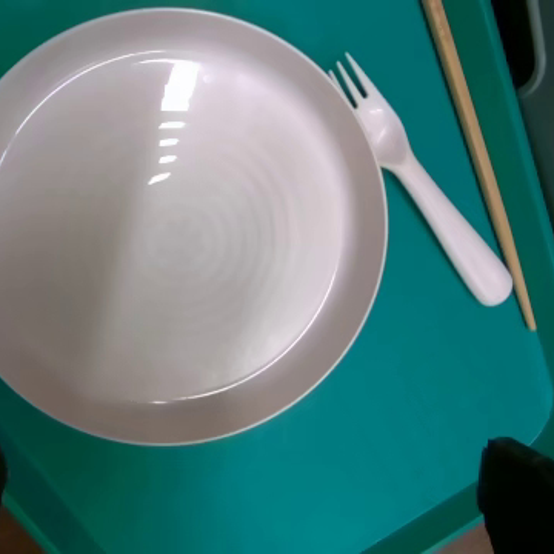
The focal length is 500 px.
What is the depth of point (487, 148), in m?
0.248
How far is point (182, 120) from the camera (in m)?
0.213
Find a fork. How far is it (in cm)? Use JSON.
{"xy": [473, 256], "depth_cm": 25.8}
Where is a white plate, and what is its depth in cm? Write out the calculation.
Pixel: (165, 214)
Opposite edges: (66, 33), (259, 420)
Apparent size = sqrt((259 - 66)^2 + (420 - 33)^2) = 432 px
Real size: about 18.3 cm
Depth = focal length * real size / apparent size = 500 * 18.3 / 432 = 21.2 cm
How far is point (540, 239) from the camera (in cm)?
26.1
